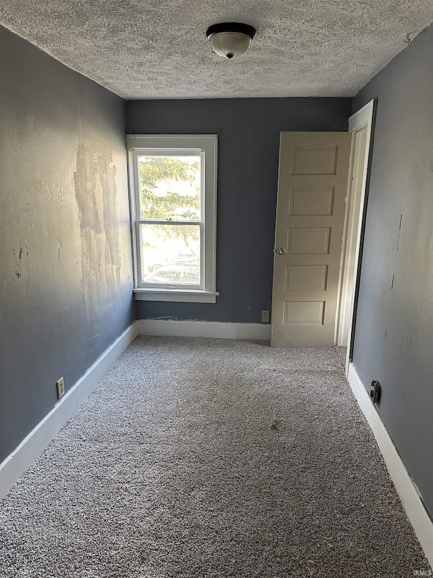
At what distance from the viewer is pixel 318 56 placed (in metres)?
2.33

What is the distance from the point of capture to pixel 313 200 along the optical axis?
139 inches

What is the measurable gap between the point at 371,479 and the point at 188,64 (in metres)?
2.74

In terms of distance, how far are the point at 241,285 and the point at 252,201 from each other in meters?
0.85

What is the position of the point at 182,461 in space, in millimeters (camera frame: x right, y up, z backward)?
(-199, -998, -2225)

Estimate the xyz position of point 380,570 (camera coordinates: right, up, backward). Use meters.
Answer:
(0.68, -1.16, -1.58)

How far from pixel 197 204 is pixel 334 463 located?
102 inches

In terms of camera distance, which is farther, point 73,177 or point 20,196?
point 73,177

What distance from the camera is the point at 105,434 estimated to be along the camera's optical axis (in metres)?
2.48

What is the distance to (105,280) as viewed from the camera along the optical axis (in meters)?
3.25

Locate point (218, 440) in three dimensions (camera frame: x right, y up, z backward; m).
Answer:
(0.01, -0.95, -2.42)

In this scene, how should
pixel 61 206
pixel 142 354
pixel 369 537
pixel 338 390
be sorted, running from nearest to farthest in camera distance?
pixel 369 537 < pixel 61 206 < pixel 338 390 < pixel 142 354

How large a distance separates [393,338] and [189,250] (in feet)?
7.45

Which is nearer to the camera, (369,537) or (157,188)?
(369,537)

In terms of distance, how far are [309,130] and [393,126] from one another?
1.34 metres

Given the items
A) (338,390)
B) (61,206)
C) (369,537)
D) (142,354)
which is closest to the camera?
(369,537)

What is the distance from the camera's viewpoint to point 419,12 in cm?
171

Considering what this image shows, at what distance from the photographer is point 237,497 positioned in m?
1.97

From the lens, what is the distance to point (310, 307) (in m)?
3.78

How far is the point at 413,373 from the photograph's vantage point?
1924 mm

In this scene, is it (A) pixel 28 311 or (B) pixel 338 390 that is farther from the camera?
(B) pixel 338 390

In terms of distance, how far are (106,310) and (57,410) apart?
1.02 meters

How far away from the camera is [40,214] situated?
222 centimetres
